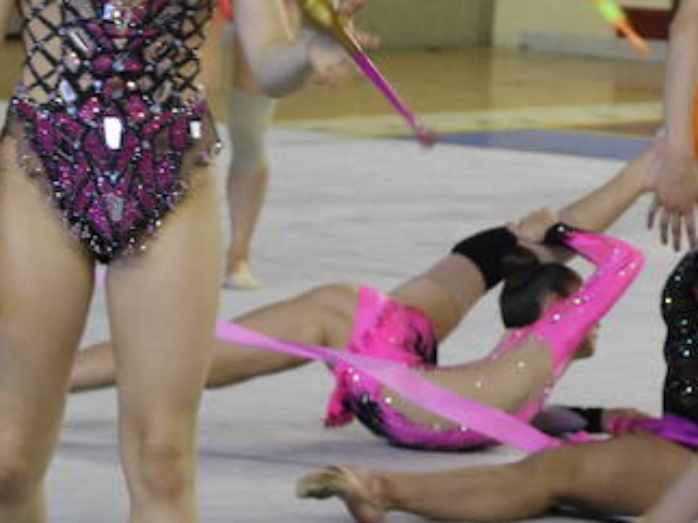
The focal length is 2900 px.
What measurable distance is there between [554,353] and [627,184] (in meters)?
0.52

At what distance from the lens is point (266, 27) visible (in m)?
3.87

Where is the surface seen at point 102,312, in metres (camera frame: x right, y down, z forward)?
(-0.64, 0.13, 7.56)

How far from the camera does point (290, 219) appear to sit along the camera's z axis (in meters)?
9.44

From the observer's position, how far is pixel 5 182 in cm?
387

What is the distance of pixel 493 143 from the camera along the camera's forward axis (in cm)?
1213

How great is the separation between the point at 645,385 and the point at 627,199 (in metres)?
0.90

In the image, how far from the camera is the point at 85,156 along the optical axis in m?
3.82

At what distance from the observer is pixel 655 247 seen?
30.1 ft

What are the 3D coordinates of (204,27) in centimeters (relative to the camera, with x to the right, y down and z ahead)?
(-20, -32, 395)

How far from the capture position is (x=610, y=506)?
206 inches

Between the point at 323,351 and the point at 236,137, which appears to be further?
the point at 236,137

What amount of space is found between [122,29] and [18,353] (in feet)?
1.48

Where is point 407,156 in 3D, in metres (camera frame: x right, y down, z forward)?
(0.23, -0.41, 11.38)

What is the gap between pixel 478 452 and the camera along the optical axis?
5.91 meters

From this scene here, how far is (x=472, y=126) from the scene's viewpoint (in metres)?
13.0

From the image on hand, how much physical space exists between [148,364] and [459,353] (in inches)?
134

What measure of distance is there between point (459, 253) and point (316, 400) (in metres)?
0.77

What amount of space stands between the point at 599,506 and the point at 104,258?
5.48 feet

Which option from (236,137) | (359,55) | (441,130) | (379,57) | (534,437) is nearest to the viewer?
(359,55)

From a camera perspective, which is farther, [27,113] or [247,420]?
[247,420]

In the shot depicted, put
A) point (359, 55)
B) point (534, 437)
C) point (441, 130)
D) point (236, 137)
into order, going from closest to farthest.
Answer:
point (359, 55)
point (534, 437)
point (236, 137)
point (441, 130)

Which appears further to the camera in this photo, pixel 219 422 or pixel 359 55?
pixel 219 422
